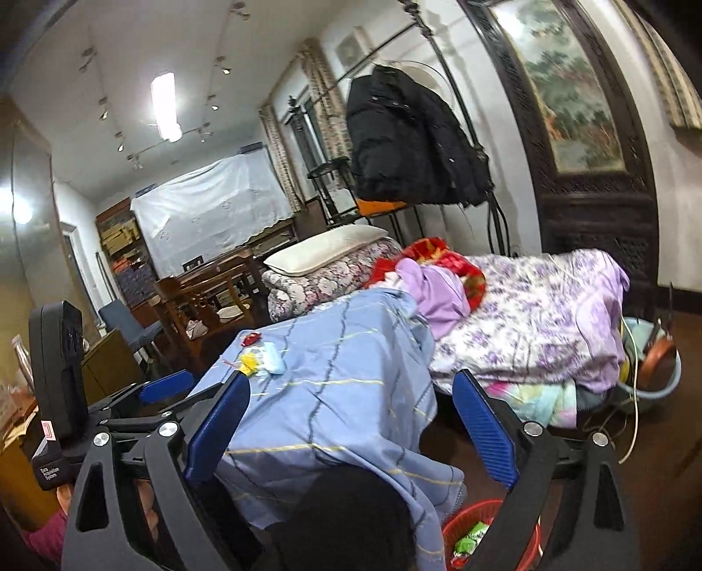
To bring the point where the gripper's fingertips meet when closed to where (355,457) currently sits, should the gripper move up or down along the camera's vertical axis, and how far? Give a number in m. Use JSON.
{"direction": "down", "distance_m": 0.163}

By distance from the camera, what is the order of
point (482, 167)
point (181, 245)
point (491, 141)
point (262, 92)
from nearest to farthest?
point (482, 167) < point (491, 141) < point (262, 92) < point (181, 245)

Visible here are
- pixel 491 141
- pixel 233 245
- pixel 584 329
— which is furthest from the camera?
pixel 233 245

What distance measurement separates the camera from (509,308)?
2.506 ft

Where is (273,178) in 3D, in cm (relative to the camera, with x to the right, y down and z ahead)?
(-109.6, -168.0, 337.9)

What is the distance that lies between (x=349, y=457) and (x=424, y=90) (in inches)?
52.87

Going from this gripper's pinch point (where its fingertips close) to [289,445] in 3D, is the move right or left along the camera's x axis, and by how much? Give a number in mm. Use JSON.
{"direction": "left", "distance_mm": 90}

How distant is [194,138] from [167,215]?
1.054m

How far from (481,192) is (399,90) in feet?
1.921

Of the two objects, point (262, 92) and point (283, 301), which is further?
point (262, 92)

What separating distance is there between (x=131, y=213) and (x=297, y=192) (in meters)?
2.303

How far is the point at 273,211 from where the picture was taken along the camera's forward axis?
342.9 cm

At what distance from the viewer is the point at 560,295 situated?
2.015 ft

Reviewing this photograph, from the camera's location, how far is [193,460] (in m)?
0.065

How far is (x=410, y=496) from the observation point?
0.913ft

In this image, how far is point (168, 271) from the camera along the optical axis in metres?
2.782

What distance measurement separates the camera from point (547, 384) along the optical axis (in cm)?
44.8

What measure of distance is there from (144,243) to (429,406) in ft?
11.873

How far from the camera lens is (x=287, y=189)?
10.577 ft

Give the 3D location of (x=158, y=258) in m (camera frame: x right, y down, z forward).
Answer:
(-2.398, -0.508, 2.684)

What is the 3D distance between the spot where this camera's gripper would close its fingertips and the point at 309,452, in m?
0.265

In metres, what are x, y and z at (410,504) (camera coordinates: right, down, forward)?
(0.076, 0.267, 0.272)

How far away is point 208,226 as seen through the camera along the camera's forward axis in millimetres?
3006

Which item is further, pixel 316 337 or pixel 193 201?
pixel 193 201

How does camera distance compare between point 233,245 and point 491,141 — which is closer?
point 491,141

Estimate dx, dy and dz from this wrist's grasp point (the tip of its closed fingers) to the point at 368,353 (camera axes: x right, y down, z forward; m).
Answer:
(0.028, 0.063, 0.363)

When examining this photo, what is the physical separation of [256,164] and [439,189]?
3079 mm
